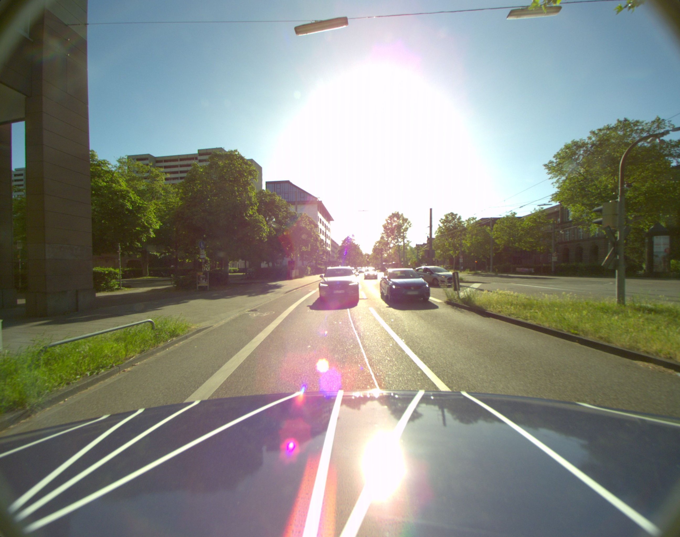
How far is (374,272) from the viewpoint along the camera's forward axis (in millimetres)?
31155

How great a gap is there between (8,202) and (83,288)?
492cm

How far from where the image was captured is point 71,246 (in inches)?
313

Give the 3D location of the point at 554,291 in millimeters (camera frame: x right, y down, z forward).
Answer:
(10649, 1027, 11932)

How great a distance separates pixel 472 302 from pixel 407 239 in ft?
123

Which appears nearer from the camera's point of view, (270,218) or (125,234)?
(125,234)

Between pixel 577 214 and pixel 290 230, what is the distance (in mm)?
36238

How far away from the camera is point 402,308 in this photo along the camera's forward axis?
9053mm

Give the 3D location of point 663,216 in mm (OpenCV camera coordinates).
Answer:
(32937, -5589, 24438)

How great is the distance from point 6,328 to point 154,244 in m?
23.9

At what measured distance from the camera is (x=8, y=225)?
9053 mm

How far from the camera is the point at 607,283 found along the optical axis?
15.6 meters

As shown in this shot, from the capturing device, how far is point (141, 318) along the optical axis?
25.9 ft

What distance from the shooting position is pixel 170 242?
2929 cm

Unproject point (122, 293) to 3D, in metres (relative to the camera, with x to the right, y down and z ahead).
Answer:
(-14.70, 1.47, 16.00)

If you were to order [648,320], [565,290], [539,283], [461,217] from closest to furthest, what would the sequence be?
[648,320] < [565,290] < [539,283] < [461,217]

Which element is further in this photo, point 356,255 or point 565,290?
point 356,255

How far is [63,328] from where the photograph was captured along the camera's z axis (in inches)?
257

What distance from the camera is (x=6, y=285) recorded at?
902cm

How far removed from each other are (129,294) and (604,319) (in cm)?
2197

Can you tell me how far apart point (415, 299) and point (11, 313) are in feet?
52.3

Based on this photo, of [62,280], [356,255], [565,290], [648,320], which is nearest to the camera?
[648,320]

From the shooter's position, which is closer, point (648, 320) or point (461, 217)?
point (648, 320)
